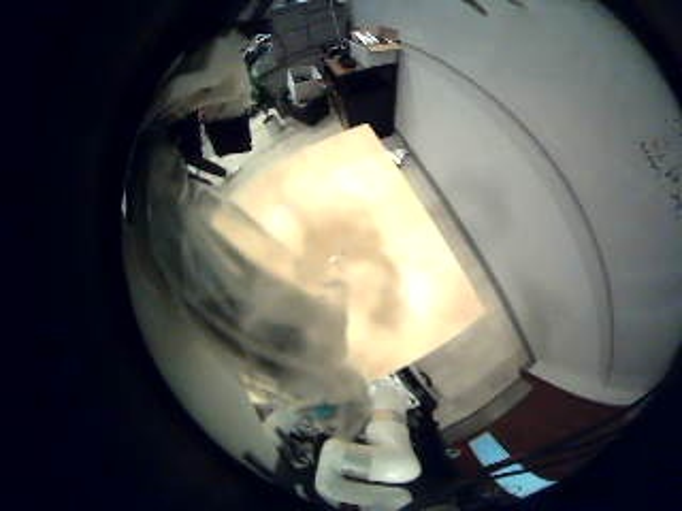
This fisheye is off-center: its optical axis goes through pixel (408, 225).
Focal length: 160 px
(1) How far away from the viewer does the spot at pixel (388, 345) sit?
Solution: Roughly 35.0 cm
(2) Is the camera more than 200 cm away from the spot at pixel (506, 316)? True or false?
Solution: False
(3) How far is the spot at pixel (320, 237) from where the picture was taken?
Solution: Roughly 41.1 cm
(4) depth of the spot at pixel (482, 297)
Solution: Roughly 108.5 cm
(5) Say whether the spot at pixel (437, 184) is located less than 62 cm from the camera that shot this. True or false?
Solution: False
